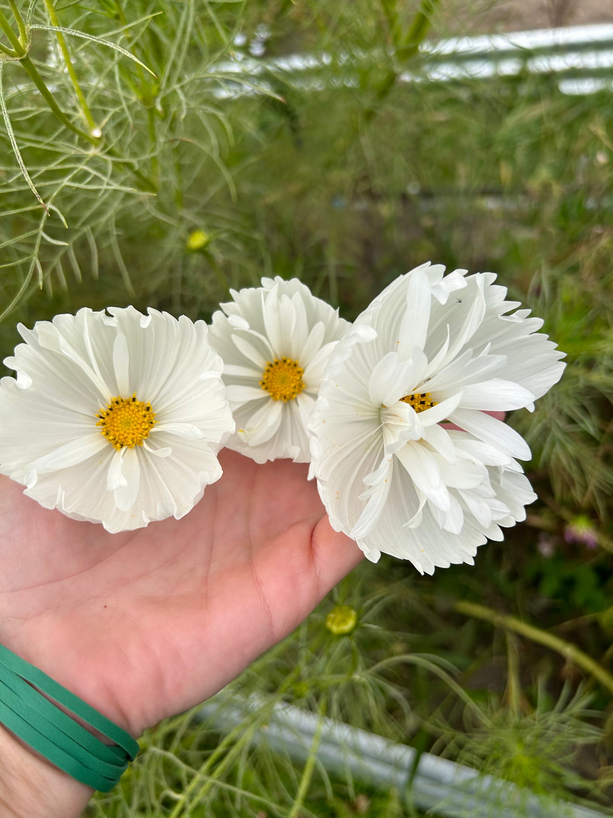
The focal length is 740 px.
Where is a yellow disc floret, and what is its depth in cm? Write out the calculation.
Pixel: (126, 421)
Opposite edges: (100, 429), (155, 413)
Size in the image = √((155 - 100)² + (429 - 413)²) = 57 px
Actual size ≈ 1.6 cm
Distance = focal length × actual size / size in the image = 740 × 1.6 / 57 = 20.8 cm
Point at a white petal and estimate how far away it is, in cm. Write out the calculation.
Pixel: (415, 315)
Opposite edges: (407, 358), (423, 271)
Size in the image = √((423 - 407)² + (358 - 271)²) = 88 px
Actual size ≈ 2.1 cm
Distance = focal length × actual size / size in the image = 740 × 2.1 / 88 = 17.7 cm
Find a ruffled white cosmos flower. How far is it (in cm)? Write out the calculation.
Pixel: (408, 414)
Opposite edges: (393, 554), (464, 271)
Size in the image = √((464 - 393)² + (554 - 271)²) = 292 px
Actual size ≈ 7.3 cm
Distance = focal length × actual size / size in the image = 740 × 7.3 / 292 = 18.5 cm
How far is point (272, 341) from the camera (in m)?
0.211
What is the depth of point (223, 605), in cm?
21.5
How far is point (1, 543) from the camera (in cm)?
21.6
